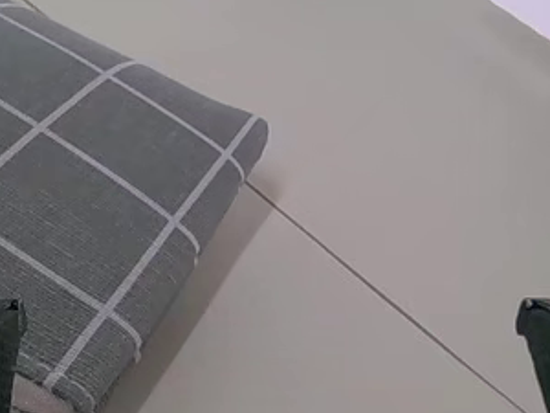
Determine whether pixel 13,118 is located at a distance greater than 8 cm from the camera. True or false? true
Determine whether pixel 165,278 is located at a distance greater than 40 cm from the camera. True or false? false
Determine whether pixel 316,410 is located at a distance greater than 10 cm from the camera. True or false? true
